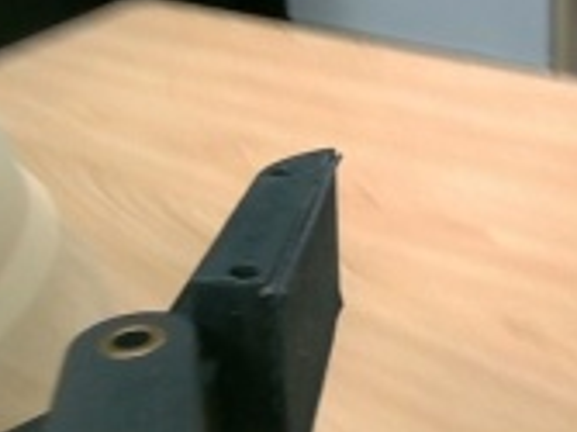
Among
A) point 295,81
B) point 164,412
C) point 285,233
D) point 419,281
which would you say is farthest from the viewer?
point 295,81

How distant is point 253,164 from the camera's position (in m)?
0.474

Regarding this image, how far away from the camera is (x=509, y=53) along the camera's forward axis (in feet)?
5.546

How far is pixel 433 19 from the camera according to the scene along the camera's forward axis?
5.870 ft

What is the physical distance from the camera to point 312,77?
1.857 feet

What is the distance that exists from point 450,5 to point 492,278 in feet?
4.944

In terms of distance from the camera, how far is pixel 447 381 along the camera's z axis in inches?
11.98

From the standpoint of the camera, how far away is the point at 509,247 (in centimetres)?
36.5

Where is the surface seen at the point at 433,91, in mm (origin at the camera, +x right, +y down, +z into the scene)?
(102, -88, 517)

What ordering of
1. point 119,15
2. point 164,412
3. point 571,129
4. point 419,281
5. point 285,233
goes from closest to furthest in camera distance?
point 164,412 < point 285,233 < point 419,281 < point 571,129 < point 119,15

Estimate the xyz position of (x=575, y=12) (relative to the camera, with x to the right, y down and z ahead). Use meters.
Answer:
(0.646, -0.461, 1.589)

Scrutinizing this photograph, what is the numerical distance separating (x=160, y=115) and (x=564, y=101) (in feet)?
0.926

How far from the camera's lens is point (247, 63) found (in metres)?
0.605

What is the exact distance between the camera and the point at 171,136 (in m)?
0.525

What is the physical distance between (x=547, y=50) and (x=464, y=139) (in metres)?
1.297

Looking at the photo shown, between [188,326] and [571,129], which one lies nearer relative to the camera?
[188,326]

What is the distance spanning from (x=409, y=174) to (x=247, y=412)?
366mm

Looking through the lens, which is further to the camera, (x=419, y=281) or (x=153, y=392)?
(x=419, y=281)

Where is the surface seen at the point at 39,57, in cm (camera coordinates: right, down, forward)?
(-20.8, -13.8, 68.7)

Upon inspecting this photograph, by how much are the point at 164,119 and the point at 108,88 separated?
85 millimetres

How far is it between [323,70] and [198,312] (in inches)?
20.26

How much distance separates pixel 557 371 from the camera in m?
0.296

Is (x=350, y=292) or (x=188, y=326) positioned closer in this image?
(x=188, y=326)
